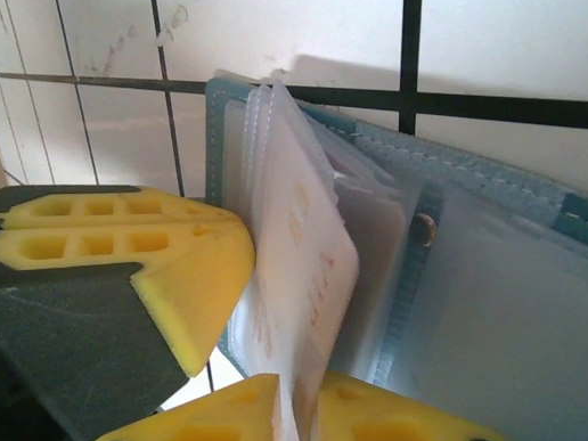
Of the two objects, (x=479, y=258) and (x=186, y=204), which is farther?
(x=186, y=204)

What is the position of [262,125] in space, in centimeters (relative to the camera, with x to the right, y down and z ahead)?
(-0.8, -2.4, 11.4)

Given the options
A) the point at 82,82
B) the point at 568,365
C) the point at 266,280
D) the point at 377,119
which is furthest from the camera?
the point at 82,82

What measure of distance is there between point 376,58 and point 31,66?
27.4 centimetres

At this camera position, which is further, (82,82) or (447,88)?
(82,82)

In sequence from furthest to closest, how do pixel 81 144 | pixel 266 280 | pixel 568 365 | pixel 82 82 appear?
pixel 81 144 → pixel 82 82 → pixel 266 280 → pixel 568 365

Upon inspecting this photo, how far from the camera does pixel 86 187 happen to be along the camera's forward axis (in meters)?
0.135

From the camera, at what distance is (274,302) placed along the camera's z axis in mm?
110

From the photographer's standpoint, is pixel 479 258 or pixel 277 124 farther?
pixel 277 124

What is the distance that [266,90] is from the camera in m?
0.113

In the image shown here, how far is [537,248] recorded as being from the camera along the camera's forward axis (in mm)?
72

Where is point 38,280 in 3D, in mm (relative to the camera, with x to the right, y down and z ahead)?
(-53, 13, 91)

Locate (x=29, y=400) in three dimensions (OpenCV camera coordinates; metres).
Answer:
(-0.065, 0.044, 0.108)

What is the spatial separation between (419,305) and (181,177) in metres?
0.109

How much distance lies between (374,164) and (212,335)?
0.061 meters

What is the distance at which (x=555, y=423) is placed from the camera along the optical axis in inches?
3.00

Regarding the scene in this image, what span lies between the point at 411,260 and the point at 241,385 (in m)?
0.041

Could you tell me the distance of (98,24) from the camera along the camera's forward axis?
0.186 metres

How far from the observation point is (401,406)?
7.2 cm

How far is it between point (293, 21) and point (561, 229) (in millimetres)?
72

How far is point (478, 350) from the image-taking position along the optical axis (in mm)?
84

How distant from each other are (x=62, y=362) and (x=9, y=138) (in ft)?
1.269

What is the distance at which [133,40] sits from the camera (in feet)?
0.546
